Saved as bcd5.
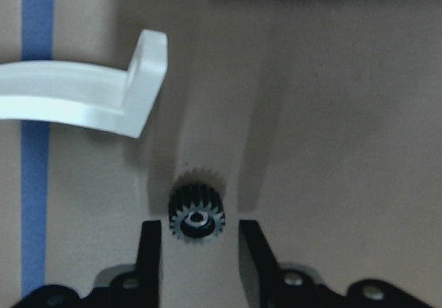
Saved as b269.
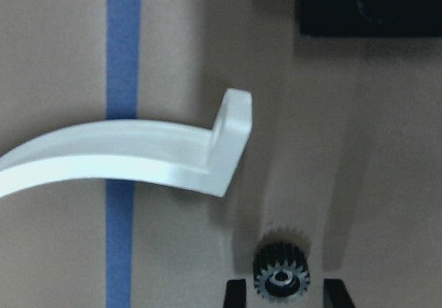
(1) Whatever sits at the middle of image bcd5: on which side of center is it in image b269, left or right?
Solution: right
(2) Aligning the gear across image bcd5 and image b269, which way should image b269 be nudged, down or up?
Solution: up
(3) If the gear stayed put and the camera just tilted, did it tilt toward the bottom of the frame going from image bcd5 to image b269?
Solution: no
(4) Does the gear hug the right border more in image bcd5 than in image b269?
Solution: no
